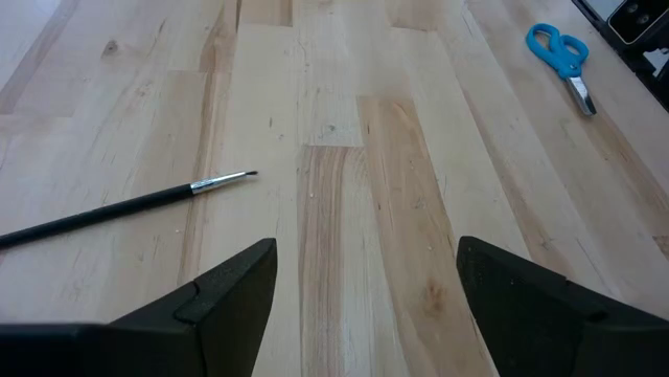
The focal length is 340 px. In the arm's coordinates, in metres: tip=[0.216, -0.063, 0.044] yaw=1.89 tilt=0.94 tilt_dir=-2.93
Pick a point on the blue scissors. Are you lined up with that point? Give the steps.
Blue scissors: at (560, 52)
Going straight down, the gripper lands at: (340, 301)
Gap right in the picture ≈ 0.197 m
Gap up in the picture ≈ 0.222 m
Picture right, in the arm's axes = (cos(yaw), sin(yaw)) = (cos(1.89), sin(1.89)) = (-0.314, 0.949)
Picture up, in the arm's axes = (-sin(yaw), cos(yaw)) = (-0.949, -0.314)
Move = gap right × picture right + gap up × picture up = 0.197 × (-0.314, 0.949) + 0.222 × (-0.949, -0.314) = (-0.273, 0.117) m
New position = tip + move = (0.216, -0.063) + (-0.273, 0.117) = (-0.057, 0.054) m
Distance to move = √((-0.273)² + 0.117²) = 0.297 m
Lined up (within 0.02 m)? 0.297 ≥ 0.02, so no
